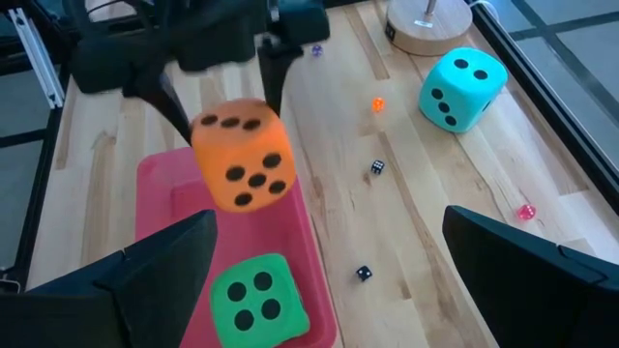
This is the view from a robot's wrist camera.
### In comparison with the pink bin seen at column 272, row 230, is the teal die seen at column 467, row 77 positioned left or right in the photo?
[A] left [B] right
[B] right

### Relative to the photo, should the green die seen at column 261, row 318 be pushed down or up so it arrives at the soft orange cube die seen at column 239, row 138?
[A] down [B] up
[B] up

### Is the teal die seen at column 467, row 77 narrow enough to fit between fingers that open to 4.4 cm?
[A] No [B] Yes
[A] No

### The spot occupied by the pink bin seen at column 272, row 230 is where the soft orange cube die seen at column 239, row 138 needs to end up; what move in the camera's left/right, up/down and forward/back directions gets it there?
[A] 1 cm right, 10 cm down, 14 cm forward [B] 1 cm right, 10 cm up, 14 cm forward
[A] 1 cm right, 10 cm down, 14 cm forward

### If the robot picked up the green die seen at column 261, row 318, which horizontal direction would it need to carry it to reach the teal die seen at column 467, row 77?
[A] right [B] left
[A] right

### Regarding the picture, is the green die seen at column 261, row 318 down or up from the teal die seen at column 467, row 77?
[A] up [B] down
[B] down

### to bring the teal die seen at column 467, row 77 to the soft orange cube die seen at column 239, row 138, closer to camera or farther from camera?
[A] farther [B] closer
[B] closer

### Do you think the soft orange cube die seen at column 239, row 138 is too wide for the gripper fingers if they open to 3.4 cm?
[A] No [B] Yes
[B] Yes

